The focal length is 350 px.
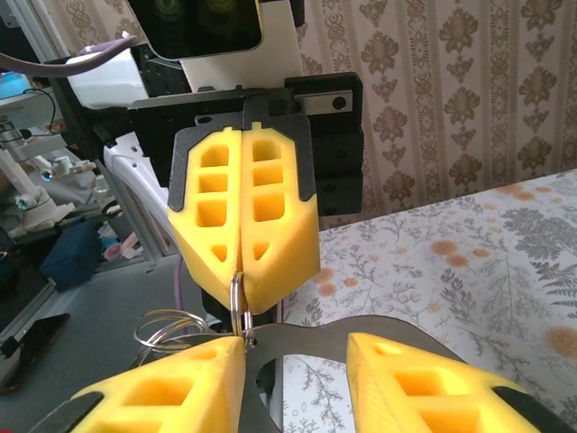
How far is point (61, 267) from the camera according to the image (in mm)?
758

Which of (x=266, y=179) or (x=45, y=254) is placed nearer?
(x=266, y=179)

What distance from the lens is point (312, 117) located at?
162 millimetres

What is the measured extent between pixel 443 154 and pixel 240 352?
734mm

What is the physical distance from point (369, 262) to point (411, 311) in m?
0.132

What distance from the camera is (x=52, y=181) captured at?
1187mm

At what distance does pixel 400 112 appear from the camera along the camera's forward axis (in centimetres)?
68.4

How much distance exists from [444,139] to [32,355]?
2.823 feet

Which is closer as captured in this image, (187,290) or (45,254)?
(187,290)

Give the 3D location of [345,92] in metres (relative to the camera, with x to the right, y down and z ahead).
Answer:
(0.024, -0.055, 0.155)

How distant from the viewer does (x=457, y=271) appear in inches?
20.24

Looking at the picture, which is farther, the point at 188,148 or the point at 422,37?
the point at 422,37

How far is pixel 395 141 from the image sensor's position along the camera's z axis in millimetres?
711

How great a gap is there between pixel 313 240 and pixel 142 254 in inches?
31.20

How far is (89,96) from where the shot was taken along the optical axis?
376 millimetres

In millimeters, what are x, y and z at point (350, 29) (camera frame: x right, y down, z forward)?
(104, -330, 617)

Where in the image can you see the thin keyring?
(235, 305)

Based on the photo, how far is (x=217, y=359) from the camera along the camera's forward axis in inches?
2.99
